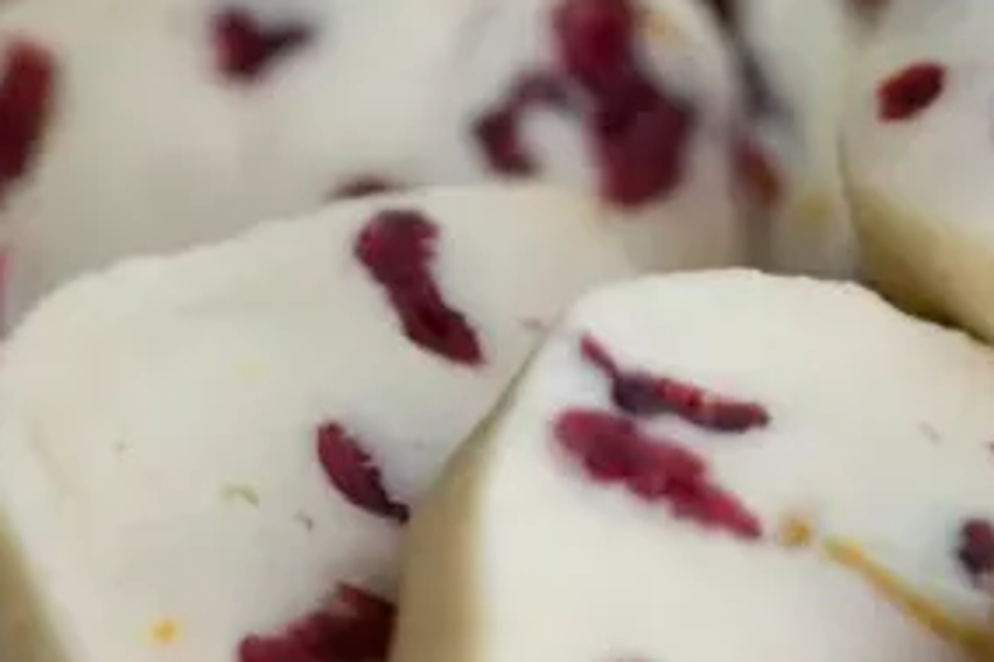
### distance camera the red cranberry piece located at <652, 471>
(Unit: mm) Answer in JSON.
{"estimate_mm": 196}

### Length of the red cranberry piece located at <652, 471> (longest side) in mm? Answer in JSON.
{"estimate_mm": 11}

